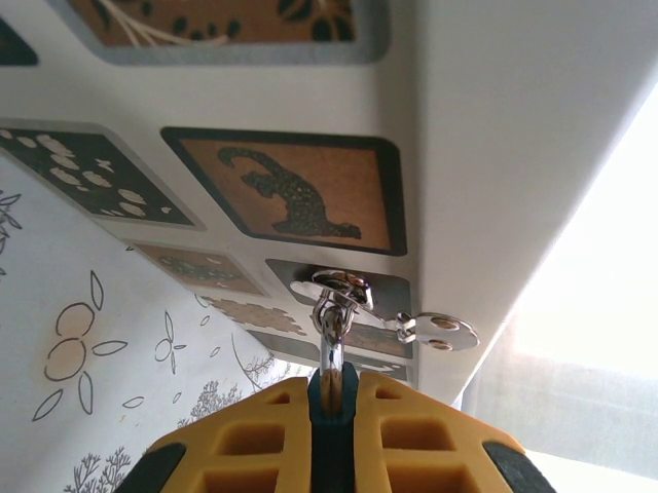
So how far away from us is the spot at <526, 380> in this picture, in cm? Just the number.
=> 67.1
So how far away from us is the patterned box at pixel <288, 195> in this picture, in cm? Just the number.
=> 6.0
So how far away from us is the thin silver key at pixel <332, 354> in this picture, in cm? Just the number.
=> 8.2
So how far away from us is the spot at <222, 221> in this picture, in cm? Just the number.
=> 7.4
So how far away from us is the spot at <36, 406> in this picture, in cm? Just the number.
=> 7.9
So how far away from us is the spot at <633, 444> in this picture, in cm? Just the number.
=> 63.7
